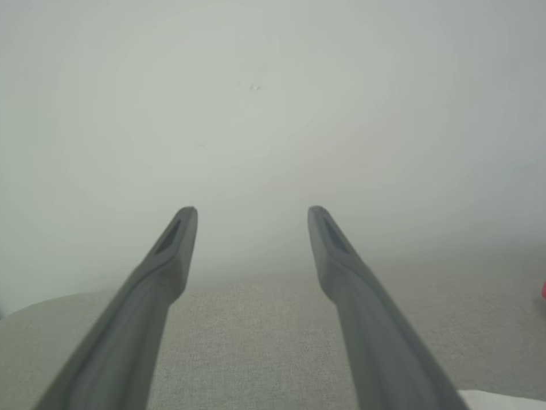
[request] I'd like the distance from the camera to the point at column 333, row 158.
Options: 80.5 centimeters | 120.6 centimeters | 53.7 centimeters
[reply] 53.7 centimeters
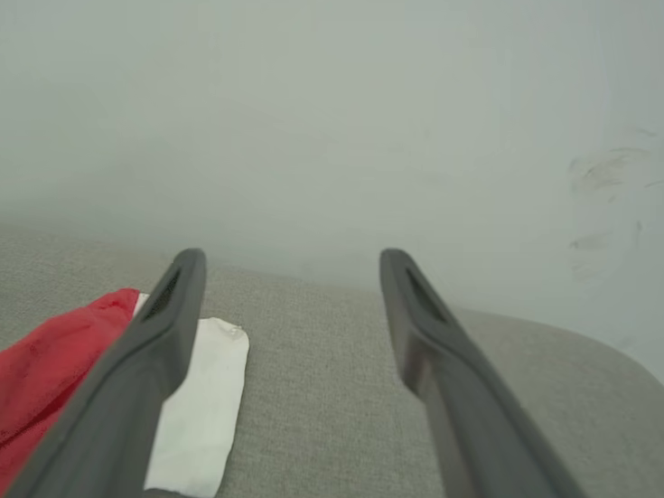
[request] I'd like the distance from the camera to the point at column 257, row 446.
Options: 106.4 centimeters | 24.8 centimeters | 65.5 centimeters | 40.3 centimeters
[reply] 24.8 centimeters
